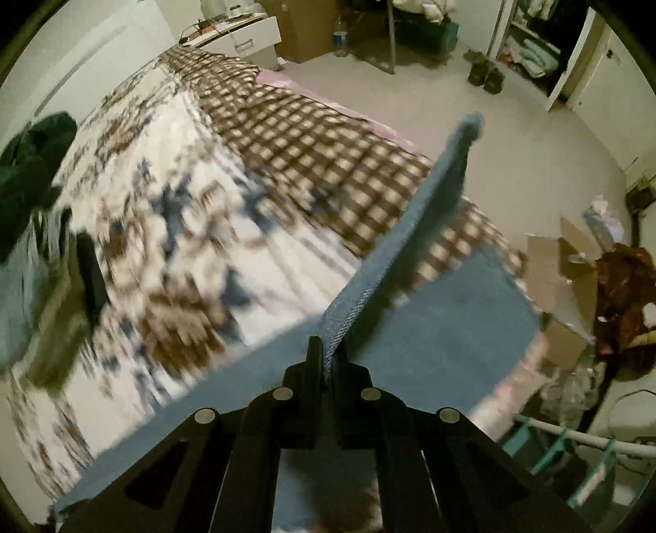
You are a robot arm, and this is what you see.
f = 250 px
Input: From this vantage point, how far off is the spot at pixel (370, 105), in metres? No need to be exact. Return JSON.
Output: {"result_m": 0.98}
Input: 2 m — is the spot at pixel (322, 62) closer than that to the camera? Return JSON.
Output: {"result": true}
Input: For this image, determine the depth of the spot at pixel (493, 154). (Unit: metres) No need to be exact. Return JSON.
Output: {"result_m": 0.86}
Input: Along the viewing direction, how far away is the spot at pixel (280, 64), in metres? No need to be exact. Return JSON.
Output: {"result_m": 1.19}
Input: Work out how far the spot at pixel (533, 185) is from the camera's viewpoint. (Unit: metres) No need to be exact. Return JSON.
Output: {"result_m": 0.80}
